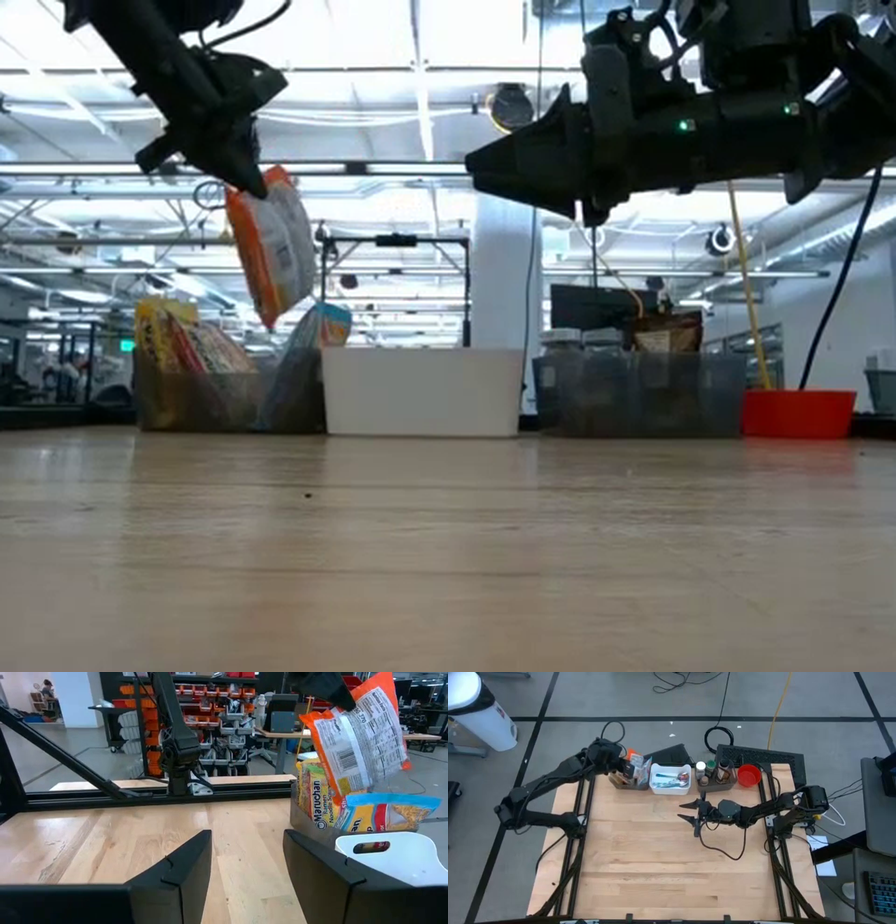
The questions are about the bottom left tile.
<question>Is the gripper to the left of the held packet located at [357, 732] in the image?</question>
<answer>yes</answer>
<question>In the wrist camera's image, what's the vertical gap between the held packet located at [357, 732] and the gripper's pointing direction? Round it.</question>
<answer>0.03 m up</answer>
<question>how far is the held packet located at [357, 732] in front of gripper along the direction its pointing
Round it.</question>
<answer>approx. 0.22 m</answer>
